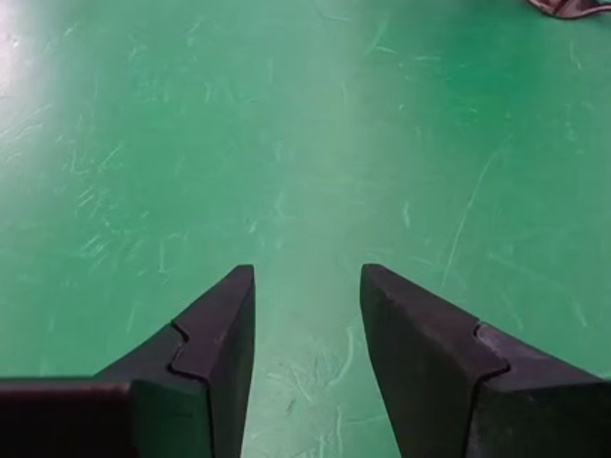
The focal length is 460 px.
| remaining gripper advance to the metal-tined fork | 7.7 inches |
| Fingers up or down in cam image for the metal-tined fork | up |
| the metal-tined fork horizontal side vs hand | right |
